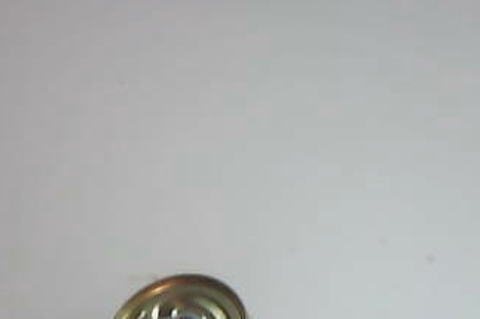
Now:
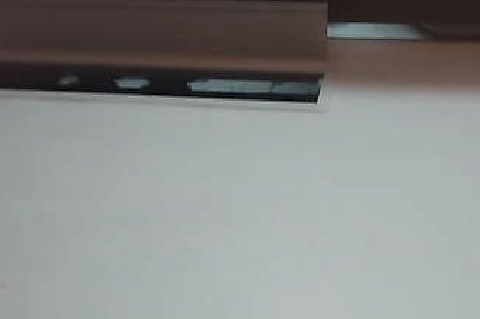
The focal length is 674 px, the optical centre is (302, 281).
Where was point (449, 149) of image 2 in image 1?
out of view
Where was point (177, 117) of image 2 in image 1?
out of view
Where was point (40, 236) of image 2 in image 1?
[217, 192]
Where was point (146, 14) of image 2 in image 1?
out of view
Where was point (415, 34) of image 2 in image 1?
out of view
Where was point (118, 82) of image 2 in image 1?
out of view
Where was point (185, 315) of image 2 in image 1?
out of view
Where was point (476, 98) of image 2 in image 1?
out of view
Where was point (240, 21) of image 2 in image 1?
out of view
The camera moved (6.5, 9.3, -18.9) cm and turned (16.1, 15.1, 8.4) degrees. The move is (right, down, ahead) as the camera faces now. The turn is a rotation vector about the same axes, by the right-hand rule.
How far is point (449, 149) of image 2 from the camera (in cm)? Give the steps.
In image 1: out of view, so can't triangulate
Depth by eye ≈ 56.3 cm
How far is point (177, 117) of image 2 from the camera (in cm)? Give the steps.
In image 1: out of view, so can't triangulate
Depth by eye ≈ 61.7 cm
